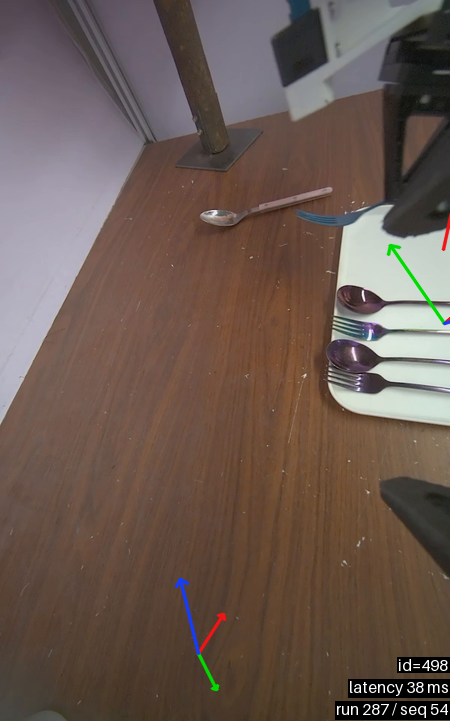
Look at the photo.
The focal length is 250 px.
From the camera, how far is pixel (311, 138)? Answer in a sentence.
It's roughly 54 cm from the lens.
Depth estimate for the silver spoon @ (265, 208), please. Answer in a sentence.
It's about 47 cm away.
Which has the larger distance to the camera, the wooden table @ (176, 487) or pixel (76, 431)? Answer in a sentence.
It would be pixel (76, 431).
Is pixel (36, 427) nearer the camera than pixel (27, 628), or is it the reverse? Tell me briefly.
Looks like pixel (27, 628).
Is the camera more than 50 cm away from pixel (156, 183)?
yes
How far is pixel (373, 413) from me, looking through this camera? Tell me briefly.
27 cm.
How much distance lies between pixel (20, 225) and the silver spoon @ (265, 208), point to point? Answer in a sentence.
It comes to 43 cm.
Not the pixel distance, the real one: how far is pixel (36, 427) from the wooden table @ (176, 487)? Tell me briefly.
Somewhere around 27 cm.
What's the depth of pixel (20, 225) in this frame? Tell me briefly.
Approximately 47 cm.
